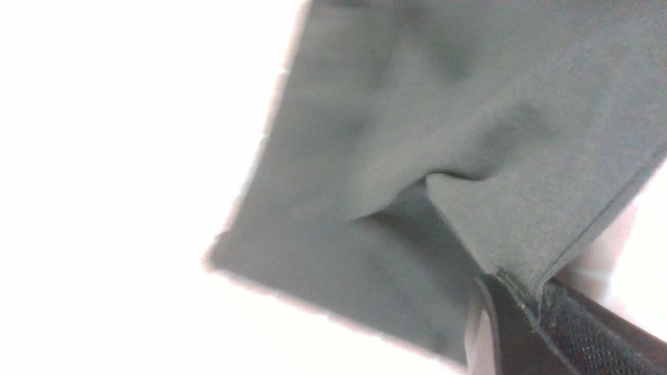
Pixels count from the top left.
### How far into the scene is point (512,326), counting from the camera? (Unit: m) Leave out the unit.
0.093

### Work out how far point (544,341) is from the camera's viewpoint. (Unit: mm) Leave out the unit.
89

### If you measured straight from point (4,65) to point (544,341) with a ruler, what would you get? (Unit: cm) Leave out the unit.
42.1

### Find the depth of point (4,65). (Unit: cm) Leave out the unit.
36.3

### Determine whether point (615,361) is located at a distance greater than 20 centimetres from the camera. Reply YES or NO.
NO

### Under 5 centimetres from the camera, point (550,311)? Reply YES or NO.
NO

